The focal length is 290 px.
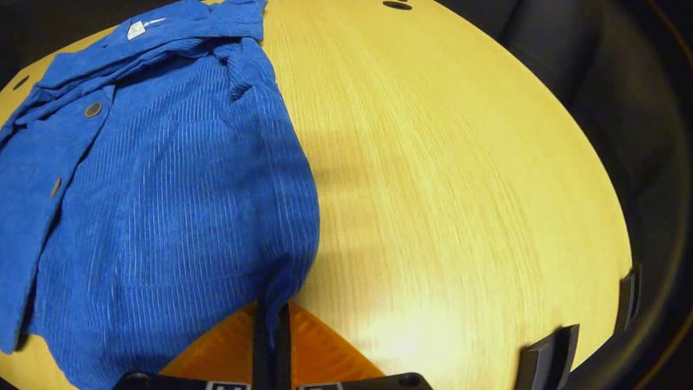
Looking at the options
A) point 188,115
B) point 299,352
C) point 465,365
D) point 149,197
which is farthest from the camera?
point 188,115

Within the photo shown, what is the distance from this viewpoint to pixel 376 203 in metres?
0.176

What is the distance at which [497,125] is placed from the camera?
0.234 m

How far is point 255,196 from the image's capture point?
160 millimetres

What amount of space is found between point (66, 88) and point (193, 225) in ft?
0.975

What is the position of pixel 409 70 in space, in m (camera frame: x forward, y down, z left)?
(0.264, -0.146, -0.076)

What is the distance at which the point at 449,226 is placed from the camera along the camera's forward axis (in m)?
0.174

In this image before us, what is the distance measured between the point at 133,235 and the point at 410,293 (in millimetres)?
173

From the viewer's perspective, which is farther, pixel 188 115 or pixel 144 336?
pixel 188 115

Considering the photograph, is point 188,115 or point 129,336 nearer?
point 129,336

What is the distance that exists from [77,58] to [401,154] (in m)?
0.478

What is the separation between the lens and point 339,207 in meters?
0.172

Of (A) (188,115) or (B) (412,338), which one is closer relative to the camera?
(B) (412,338)

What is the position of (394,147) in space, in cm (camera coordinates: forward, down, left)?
(20.2, -3.9, -3.6)

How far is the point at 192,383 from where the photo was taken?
0.055m

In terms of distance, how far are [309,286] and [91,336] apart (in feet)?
0.458

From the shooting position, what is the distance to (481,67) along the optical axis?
0.966 ft

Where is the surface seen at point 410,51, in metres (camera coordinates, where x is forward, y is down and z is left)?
(0.291, -0.192, -0.091)

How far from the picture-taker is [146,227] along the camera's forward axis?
13.8 cm

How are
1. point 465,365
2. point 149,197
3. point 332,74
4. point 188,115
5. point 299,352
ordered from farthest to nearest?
1. point 332,74
2. point 188,115
3. point 149,197
4. point 465,365
5. point 299,352

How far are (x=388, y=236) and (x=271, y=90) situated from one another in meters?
0.156

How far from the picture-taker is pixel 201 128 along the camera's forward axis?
0.618 feet

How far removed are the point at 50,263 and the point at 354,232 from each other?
213mm
